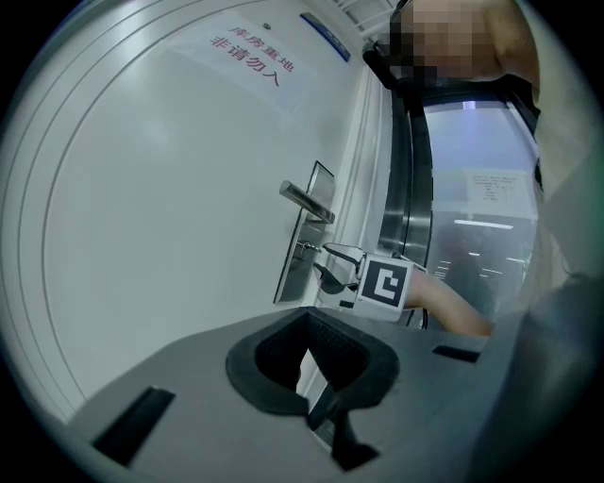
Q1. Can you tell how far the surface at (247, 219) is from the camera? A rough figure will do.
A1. 9 inches.

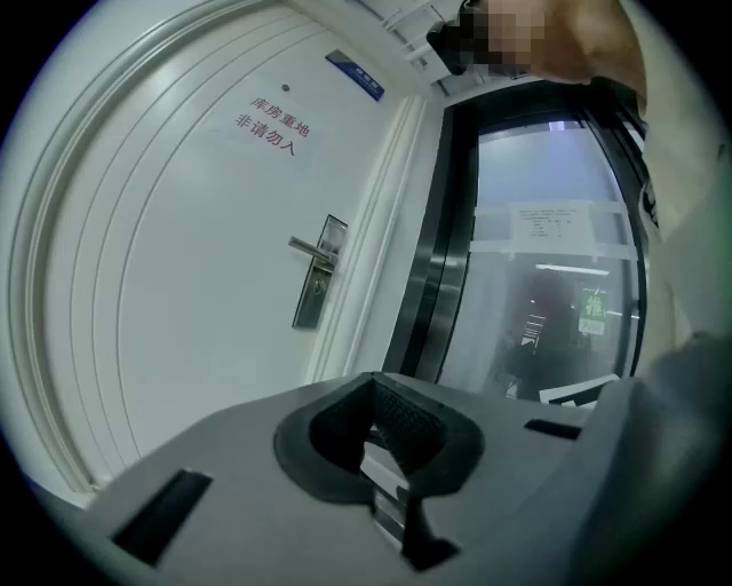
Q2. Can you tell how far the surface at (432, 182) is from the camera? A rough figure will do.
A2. 30 inches.

